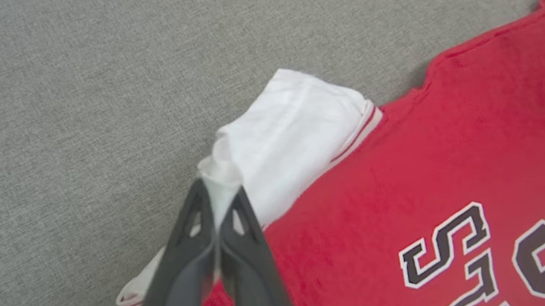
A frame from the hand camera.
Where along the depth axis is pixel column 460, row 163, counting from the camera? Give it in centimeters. The camera sees pixel column 460, row 163 at a depth of 25.8 centimeters.
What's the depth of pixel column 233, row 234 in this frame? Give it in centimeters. Relative to the camera, pixel column 233, row 234 sits at a depth of 8.3 centimeters.
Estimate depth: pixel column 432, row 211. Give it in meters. From where the picture was taken, pixel column 432, row 211 is about 0.241 meters away.
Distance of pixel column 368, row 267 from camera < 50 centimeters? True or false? true
